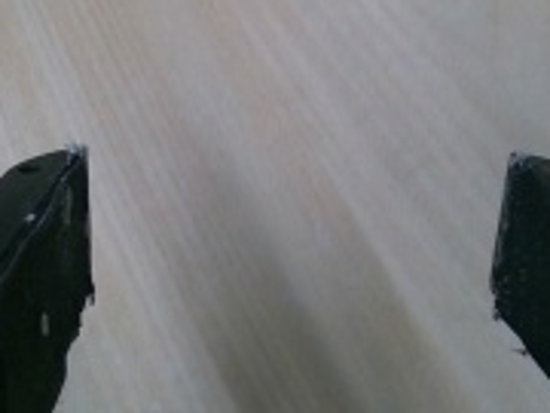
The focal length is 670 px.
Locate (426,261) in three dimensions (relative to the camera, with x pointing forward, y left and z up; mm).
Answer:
(144, -32, -11)

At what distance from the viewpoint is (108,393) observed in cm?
14.0

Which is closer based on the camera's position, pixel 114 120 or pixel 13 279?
pixel 13 279

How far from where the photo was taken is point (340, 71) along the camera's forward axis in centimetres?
15.4

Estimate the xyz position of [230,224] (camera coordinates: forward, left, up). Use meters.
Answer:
(0.147, 0.010, -0.004)

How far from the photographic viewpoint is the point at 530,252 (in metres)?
0.09

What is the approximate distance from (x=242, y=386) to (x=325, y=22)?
3.32 inches

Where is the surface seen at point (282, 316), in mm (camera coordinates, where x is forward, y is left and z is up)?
(142, -1, -23)

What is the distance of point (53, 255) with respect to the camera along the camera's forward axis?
8.2 centimetres

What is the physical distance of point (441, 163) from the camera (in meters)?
0.15

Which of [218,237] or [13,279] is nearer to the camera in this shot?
[13,279]

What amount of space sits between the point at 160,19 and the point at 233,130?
3.4cm

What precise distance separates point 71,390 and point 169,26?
8.6 cm

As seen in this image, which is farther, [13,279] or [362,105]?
[362,105]

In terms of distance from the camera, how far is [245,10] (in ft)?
0.52

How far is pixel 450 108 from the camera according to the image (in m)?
0.15

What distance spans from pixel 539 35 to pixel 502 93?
0.057ft

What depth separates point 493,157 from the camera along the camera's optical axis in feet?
0.49

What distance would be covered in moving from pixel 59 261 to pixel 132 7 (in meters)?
0.09

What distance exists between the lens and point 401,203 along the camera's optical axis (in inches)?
5.80
